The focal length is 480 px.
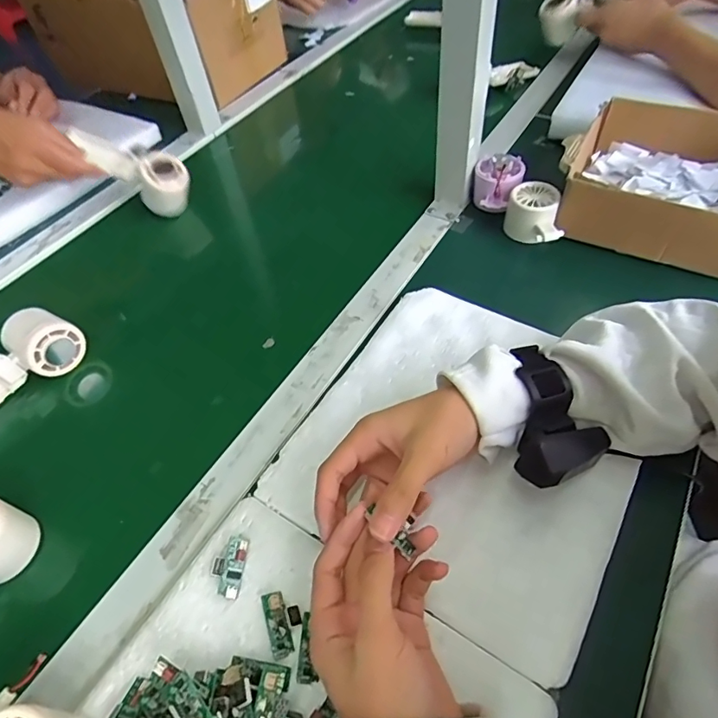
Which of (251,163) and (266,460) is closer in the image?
(266,460)

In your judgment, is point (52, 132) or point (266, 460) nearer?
point (266, 460)

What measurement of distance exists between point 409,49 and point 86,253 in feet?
2.387

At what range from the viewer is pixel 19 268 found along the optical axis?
0.604 m

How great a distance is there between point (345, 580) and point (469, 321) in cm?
27.0

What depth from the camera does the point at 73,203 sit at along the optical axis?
0.627 m

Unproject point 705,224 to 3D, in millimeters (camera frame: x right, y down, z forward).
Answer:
(326, -127, 453)

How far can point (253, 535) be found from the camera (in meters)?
0.359

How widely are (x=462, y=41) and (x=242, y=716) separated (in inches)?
21.82

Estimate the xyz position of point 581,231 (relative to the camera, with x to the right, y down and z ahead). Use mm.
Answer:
(242, -139, 523)

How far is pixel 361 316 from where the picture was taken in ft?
1.653

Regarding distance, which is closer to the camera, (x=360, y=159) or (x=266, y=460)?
(x=266, y=460)

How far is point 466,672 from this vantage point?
0.299 meters

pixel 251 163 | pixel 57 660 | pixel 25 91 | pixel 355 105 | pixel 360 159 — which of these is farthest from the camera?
pixel 360 159

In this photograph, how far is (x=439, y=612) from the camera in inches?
12.71

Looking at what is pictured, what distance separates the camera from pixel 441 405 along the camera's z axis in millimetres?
334

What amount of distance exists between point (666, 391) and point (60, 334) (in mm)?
527

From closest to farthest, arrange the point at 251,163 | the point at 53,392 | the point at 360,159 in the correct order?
the point at 53,392, the point at 251,163, the point at 360,159

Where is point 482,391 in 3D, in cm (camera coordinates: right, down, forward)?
(8.6, 2.3, 33.4)

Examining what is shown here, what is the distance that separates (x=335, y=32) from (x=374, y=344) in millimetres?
820

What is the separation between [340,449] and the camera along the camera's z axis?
0.332 m

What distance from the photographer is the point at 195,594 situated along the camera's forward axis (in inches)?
13.26
